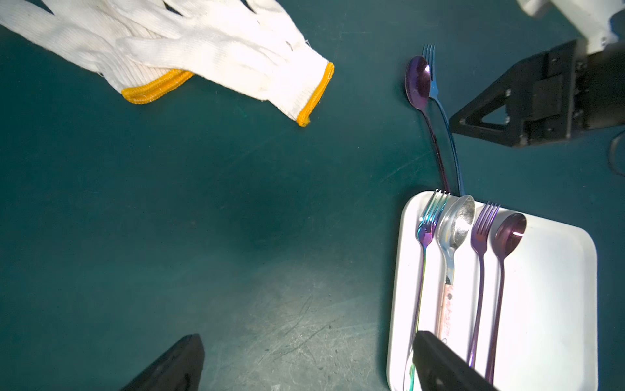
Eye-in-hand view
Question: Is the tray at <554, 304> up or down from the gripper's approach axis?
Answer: down

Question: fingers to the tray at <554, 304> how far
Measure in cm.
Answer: 38.6

